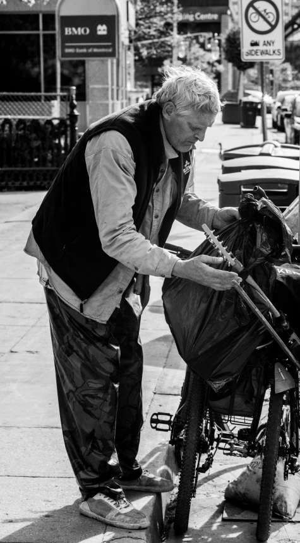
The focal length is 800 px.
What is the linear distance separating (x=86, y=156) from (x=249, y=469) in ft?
5.37

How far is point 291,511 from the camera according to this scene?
3553 mm

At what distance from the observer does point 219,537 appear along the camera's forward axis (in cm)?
343

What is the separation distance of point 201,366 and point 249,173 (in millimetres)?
4040

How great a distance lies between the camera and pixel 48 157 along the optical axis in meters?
13.6

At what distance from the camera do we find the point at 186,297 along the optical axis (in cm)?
323

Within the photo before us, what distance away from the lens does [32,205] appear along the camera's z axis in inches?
472

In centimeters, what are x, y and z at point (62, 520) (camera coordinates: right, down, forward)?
(-35, 101, 324)

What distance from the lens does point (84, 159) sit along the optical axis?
10.2ft

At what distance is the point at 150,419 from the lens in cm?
414

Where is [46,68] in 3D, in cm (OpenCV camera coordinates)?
(-299, -587, 2305)

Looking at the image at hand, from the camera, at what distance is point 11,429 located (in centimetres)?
411

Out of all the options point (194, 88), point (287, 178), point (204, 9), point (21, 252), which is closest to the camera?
point (194, 88)

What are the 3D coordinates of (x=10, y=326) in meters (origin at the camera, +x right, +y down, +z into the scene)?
(-1.05, 0.41, 6.00)

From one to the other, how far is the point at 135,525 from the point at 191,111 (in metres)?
1.64

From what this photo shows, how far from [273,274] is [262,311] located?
7.0 inches

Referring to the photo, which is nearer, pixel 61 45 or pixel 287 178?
pixel 287 178

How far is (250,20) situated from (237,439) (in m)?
7.10

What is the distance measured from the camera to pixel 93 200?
3.02 metres

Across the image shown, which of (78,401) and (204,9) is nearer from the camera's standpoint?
(78,401)

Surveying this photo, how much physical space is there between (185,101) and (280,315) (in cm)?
93

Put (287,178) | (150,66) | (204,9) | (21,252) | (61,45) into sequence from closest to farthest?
(287,178) < (21,252) < (61,45) < (150,66) < (204,9)
